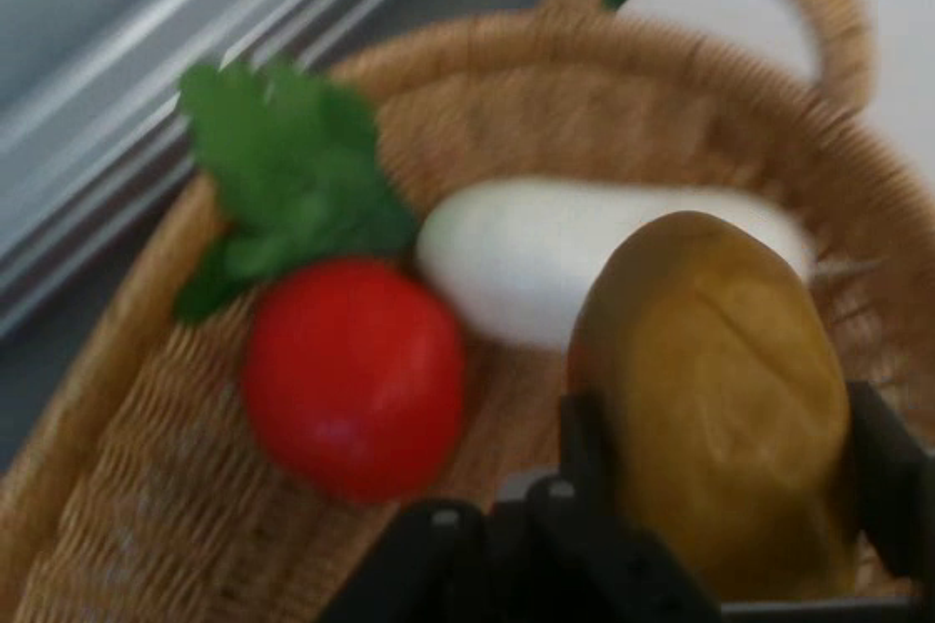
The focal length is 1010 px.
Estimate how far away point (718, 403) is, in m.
0.158
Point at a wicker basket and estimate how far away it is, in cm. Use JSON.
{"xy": [136, 545], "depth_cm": 29.4}
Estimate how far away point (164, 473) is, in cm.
29.9
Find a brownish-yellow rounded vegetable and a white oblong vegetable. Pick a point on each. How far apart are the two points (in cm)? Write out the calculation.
Brownish-yellow rounded vegetable: pixel (718, 401), depth ≈ 15.8 cm
White oblong vegetable: pixel (520, 251), depth ≈ 30.7 cm
Gap in the image plane ≈ 4.3 cm
Depth gap = 30.7 - 15.8 = 14.9 cm
Total distance = √(gap in the image plane² + depth gap²) = √(4.3² + 14.9²) = 15.5 cm
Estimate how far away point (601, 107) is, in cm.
34.8
